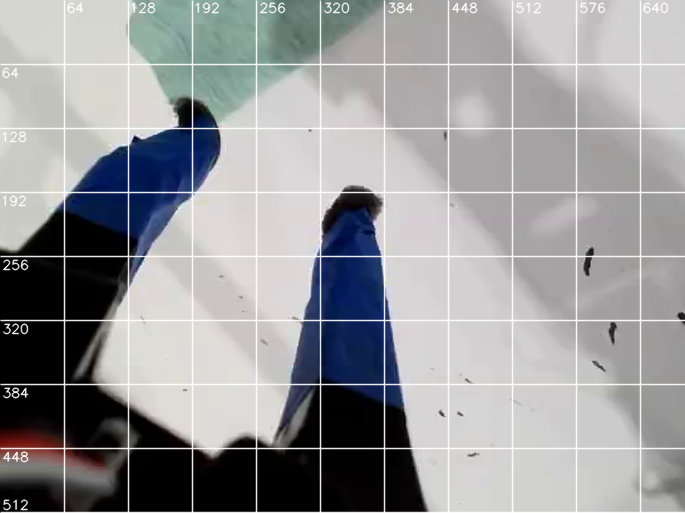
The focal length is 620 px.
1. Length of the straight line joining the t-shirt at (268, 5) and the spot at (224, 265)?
129 millimetres.
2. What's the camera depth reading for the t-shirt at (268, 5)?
209 millimetres.
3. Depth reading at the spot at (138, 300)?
341 millimetres.
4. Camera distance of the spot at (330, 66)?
213 millimetres.
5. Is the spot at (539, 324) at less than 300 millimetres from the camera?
Yes.
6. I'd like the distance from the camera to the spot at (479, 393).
271 millimetres.
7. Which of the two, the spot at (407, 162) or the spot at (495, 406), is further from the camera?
The spot at (495, 406).
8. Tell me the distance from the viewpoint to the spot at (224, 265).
295 millimetres.
